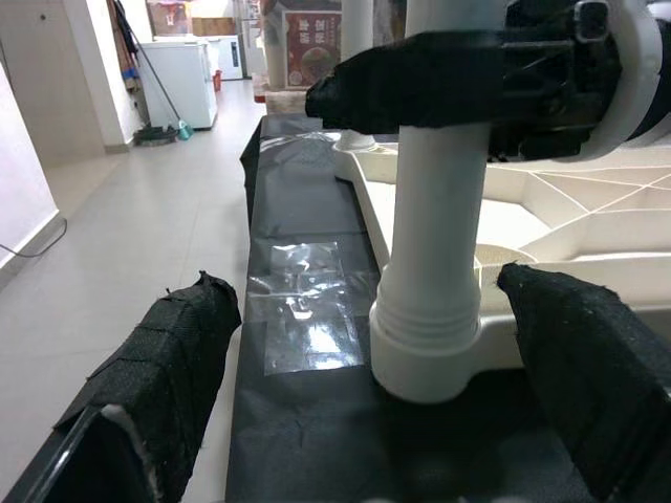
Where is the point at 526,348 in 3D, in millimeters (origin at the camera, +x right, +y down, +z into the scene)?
(42, 22, 93)

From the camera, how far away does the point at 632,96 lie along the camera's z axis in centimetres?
15.1

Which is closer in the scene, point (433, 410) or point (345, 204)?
point (433, 410)

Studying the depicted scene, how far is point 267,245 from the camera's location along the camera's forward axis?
0.376 metres

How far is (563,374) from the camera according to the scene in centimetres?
7.9

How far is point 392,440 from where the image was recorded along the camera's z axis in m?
0.200

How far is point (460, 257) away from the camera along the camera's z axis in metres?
0.192

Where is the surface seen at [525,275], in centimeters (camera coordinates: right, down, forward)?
(4.5, 0.6, 9.8)

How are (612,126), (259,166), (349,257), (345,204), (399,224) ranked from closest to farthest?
1. (612,126)
2. (399,224)
3. (349,257)
4. (345,204)
5. (259,166)

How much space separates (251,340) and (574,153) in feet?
0.661

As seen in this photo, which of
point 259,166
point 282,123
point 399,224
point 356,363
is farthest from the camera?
point 282,123

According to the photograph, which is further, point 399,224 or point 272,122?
point 272,122

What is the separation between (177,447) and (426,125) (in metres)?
0.110

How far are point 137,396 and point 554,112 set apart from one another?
15.7cm

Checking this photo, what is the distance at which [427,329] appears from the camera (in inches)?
8.03

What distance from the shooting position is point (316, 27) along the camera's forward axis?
1.112 meters

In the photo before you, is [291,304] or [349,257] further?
[349,257]

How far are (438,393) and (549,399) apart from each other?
14.0 centimetres

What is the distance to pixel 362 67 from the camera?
0.425 ft

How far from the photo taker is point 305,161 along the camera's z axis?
58.5 centimetres

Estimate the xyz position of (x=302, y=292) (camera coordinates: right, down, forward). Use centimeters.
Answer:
(-2.3, 3.1, 31.1)

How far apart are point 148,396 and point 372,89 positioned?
10.5 cm
